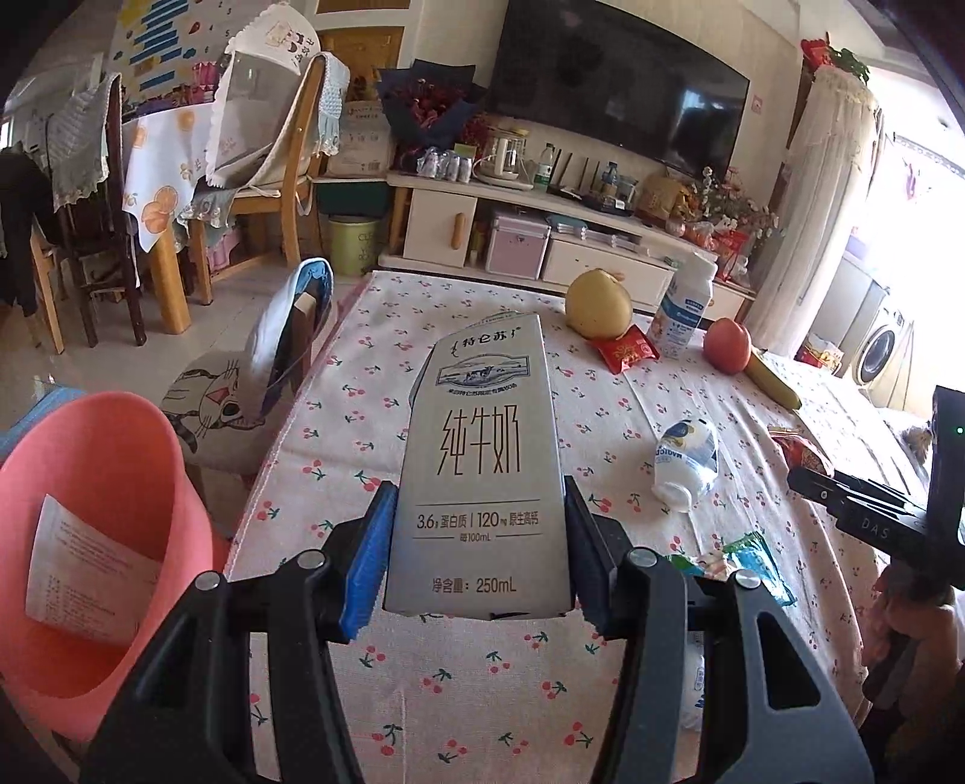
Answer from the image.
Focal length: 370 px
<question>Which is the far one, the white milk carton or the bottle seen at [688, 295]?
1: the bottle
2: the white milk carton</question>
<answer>1</answer>
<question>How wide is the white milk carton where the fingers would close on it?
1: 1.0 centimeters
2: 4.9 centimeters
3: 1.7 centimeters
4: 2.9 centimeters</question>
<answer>2</answer>
